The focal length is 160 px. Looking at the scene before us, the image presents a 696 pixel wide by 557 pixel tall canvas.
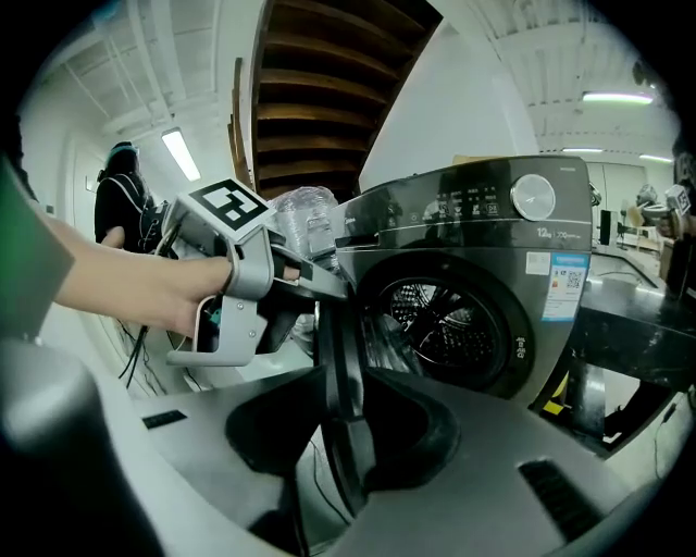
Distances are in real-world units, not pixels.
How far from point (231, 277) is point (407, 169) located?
5.676ft

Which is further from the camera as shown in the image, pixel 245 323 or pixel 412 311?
pixel 412 311

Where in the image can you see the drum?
(446,321)

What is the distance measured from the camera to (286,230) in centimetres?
86.3

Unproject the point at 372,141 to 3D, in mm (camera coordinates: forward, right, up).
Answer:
(1416, 257, 1515)

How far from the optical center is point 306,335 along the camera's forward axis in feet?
3.291

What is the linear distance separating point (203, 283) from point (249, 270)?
3.4 cm

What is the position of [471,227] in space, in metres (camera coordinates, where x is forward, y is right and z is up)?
(0.217, 0.194, 0.090)

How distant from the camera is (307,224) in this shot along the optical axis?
88.0cm

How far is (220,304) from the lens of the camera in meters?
0.098

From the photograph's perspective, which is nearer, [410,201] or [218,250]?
[218,250]

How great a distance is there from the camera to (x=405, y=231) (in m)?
0.308

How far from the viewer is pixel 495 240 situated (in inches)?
7.76

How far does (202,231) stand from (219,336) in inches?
3.04

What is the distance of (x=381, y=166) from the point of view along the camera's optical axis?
151.3 centimetres

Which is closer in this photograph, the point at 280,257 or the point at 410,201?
the point at 280,257

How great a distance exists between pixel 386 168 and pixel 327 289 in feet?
5.984

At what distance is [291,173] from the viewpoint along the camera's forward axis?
1.351 m

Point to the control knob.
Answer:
(534,196)
